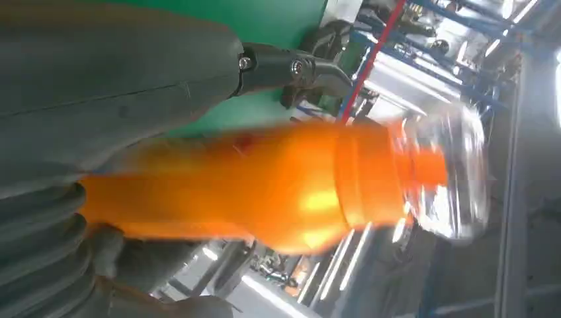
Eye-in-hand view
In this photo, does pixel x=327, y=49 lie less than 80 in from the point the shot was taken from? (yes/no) yes
